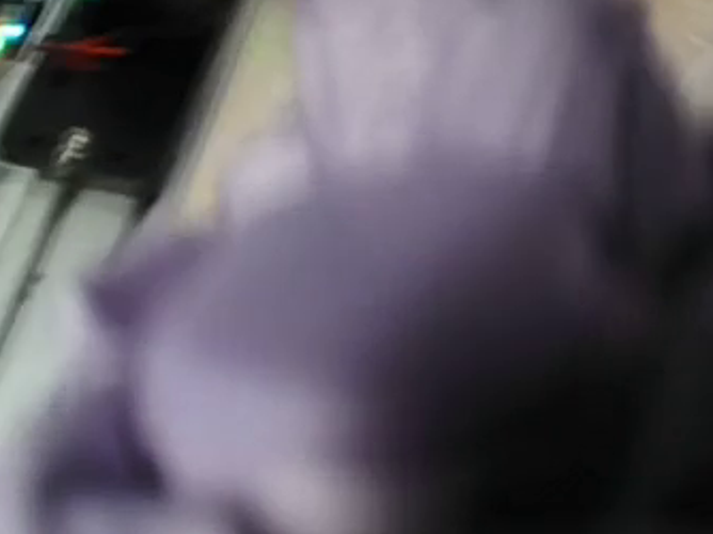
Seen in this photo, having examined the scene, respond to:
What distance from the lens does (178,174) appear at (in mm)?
424

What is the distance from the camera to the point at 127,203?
414 mm

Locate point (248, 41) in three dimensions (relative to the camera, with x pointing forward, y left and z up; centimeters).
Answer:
(46.5, 4.7, 9.7)

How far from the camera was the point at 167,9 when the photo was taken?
0.443 metres

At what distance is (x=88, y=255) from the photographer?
39.9 cm

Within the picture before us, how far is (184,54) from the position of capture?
1.461 ft

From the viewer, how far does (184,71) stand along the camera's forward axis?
0.440 m

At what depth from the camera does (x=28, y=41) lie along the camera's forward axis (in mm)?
461

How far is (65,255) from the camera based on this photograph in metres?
0.399

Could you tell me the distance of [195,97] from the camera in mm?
435

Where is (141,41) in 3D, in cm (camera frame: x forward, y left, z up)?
(44.7, 8.9, 9.3)

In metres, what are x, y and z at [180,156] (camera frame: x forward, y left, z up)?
(0.429, 0.069, 0.043)
